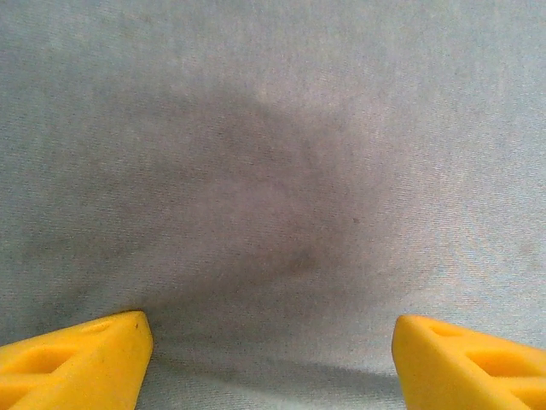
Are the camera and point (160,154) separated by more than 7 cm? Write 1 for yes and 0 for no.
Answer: 1
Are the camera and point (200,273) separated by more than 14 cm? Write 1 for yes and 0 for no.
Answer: 0
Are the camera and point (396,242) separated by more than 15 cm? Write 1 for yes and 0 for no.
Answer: 0
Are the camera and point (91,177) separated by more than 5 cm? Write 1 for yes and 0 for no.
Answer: 1
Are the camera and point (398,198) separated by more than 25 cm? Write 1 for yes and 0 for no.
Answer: 0
